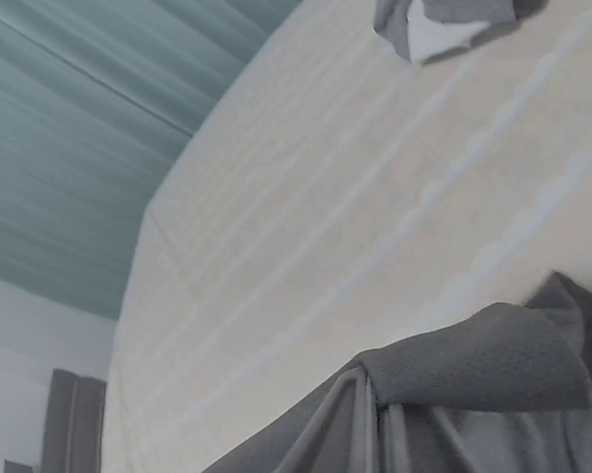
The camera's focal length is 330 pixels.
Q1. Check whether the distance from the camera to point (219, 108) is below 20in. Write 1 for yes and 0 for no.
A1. 0

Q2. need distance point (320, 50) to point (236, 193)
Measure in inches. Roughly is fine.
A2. 12in

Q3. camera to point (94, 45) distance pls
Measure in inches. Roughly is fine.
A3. 46in

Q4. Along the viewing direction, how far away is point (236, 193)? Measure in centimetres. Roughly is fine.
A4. 58cm

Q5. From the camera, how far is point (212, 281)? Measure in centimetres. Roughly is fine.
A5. 51cm

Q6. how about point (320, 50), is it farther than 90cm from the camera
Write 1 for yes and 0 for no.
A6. 0

